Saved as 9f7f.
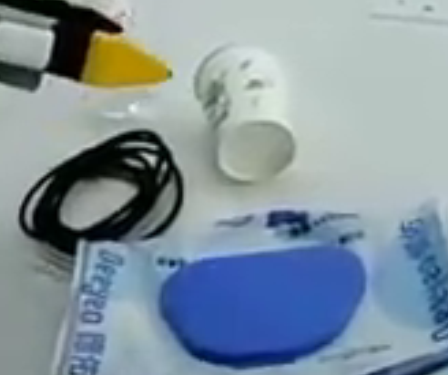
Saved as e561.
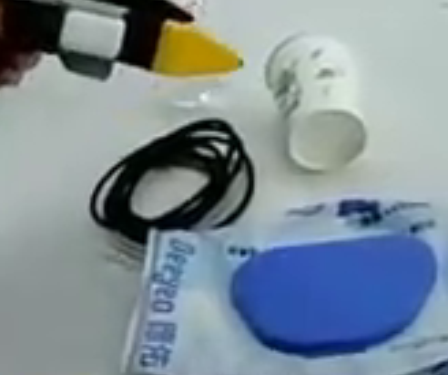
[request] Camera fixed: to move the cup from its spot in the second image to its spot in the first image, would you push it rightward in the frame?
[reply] no
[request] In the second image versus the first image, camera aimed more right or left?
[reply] left
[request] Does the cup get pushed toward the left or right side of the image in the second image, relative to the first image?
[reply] right
